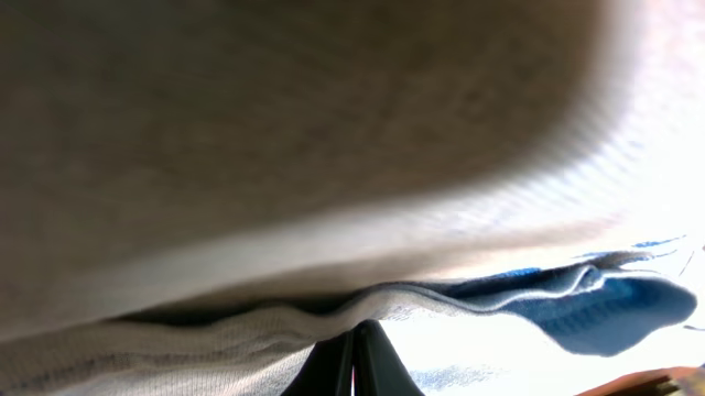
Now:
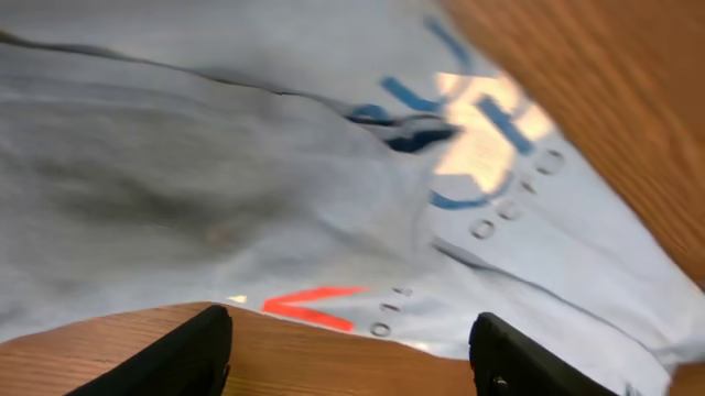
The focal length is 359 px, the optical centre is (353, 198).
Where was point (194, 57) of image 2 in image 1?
out of view
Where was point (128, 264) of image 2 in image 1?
out of view
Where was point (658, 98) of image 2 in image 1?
out of view
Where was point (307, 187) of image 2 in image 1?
out of view
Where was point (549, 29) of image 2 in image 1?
out of view
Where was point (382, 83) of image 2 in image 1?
out of view
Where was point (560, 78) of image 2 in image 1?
out of view
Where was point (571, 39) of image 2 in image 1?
out of view
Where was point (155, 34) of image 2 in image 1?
out of view
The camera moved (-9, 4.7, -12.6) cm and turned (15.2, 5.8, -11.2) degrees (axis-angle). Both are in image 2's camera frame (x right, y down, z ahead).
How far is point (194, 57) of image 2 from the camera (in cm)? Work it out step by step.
Match in image 1: out of view, so can't triangulate
Estimated depth ≈ 13.2 cm
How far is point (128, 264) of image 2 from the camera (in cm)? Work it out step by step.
Match in image 1: out of view, so can't triangulate
Estimated depth ≈ 16.9 cm
